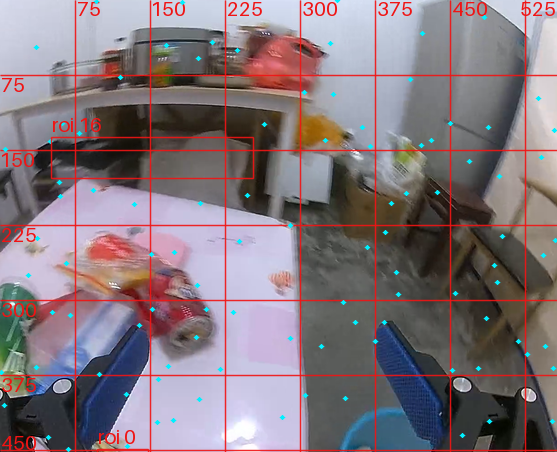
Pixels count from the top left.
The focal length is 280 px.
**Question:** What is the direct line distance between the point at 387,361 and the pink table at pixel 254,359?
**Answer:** Around 25.8 centimeters.

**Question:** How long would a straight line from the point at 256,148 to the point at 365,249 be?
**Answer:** Around 80.8 centimeters.

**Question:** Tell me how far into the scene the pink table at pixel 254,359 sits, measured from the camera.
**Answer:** Around 31.4 centimeters.

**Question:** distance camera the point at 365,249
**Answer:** Around 144.6 centimeters.

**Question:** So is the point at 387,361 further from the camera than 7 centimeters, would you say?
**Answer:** Yes.

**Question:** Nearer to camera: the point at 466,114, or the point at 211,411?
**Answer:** The point at 211,411.

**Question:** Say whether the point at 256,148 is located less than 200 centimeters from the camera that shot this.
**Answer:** Yes.

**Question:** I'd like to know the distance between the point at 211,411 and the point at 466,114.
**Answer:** Around 182.8 centimeters.

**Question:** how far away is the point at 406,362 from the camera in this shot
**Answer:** Around 7.9 centimeters.

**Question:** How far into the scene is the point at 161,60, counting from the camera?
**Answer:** Around 63.6 centimeters.

